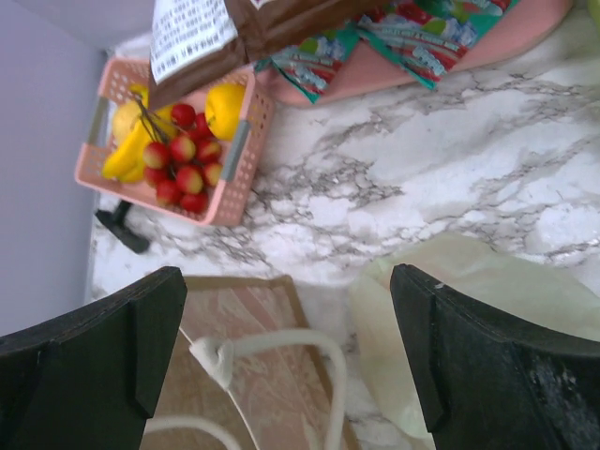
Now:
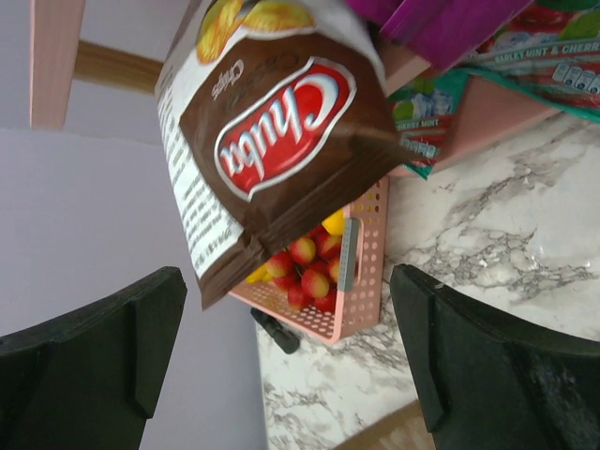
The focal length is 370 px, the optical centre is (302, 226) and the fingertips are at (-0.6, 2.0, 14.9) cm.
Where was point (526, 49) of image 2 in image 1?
[402, 29]
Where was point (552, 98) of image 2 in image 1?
[409, 67]
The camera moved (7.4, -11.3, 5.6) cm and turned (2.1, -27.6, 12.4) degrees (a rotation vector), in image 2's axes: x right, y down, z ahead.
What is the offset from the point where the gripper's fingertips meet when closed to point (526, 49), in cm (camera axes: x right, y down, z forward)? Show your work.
Match in image 1: (402, 29)
Lens distortion: small
Without the rotation = (402, 29) rotated by (-2.1, 27.6, -12.4) degrees = (573, -46)
Shift in y = -46 - 49 = -95 px
Pixels from centre = -46 - 226 = -272 px
Depth = (focal length * move down - pixels from centre * move ahead) / shift = (370 * (-11.3) - (-272) * 5.6) / (-95) = (-4181 - (-1523.2)) / (-95) = -2657.8 / (-95) = 28.0 cm
Right of the camera: about 17.2 cm
Down from the camera: about -13.7 cm
From the fingertips = (right, down, depth) - fingertips = (17.2, -13.7, 28.0) - (-0.6, 2.0, 14.9) = (17.8, -15.7, 13.1) cm
Between the fingers? no
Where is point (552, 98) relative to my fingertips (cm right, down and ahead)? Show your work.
Match in image 1: (409, 67)
Lens distortion: small
Without the rotation = (409, 67) rotated by (-2.1, 27.6, -12.4) degrees = (596, -7)
Shift in y = -7 - 98 = -105 px
Pixels from centre = -7 - 226 = -233 px
Depth = (focal length * move down - pixels from centre * move ahead) / shift = (370 * (-11.3) - (-233) * 5.6) / (-105) = (-4181 - (-1304.8)) / (-105) = -2876.2 / (-105) = 27.4 cm
Right of the camera: about 18.9 cm
Down from the camera: about -9.6 cm
From the fingertips = (right, down, depth) - fingertips = (18.9, -9.6, 27.4) - (-0.6, 2.0, 14.9) = (19.5, -11.6, 12.5) cm
Between the fingers? no
